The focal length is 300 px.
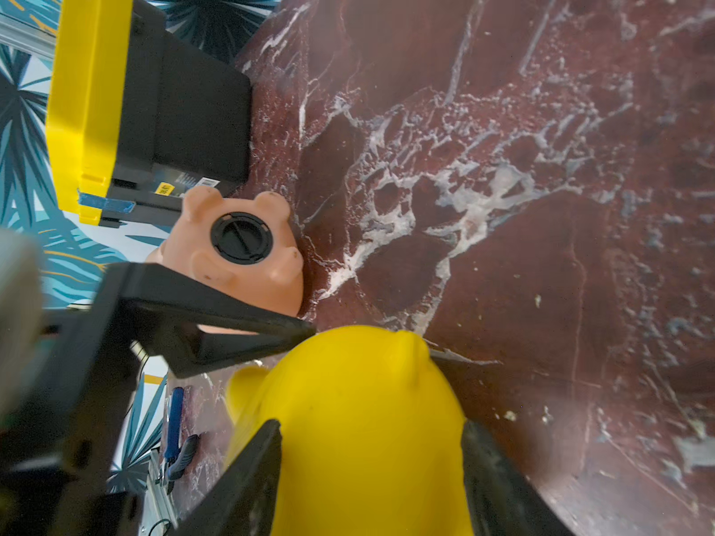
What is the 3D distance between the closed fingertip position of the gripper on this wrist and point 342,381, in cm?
1.9

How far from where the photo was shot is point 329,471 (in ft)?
0.30

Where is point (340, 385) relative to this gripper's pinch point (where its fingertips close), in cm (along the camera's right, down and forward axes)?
(-1.0, -1.2, 0.8)

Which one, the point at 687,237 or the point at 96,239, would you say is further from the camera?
the point at 96,239

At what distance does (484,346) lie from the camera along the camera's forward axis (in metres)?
0.15

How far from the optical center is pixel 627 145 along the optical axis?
112mm

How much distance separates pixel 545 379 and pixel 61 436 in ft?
0.55

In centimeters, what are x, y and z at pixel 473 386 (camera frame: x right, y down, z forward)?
(5.9, 5.6, 15.1)

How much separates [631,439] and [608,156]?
10.0 centimetres

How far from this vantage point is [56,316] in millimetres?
110

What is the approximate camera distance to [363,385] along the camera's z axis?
0.10 meters

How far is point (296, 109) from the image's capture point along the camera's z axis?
0.31m

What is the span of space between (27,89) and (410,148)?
0.74 m

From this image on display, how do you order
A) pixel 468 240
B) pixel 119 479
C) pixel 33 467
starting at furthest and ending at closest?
pixel 119 479 → pixel 468 240 → pixel 33 467

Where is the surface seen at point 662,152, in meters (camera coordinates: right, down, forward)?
(0.110, -0.039, 0.104)

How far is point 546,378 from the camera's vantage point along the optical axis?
0.13 metres

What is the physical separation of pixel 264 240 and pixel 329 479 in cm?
17.7

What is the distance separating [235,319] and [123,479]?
31.47 inches

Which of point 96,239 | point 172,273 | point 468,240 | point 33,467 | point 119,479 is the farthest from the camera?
point 119,479

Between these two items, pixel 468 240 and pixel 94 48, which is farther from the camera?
pixel 94 48

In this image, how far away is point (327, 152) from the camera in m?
0.27

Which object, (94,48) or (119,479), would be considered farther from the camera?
(119,479)

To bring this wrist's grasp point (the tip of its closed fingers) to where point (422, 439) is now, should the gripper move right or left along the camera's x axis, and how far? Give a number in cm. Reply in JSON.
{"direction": "right", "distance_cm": 1.8}

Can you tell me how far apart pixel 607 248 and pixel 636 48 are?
73 millimetres

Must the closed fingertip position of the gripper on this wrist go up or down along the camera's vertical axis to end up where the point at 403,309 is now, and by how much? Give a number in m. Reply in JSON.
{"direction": "up", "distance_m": 0.025}

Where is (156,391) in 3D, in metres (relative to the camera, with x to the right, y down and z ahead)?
(-0.445, 0.255, 0.692)

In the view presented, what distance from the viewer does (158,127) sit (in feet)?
1.06
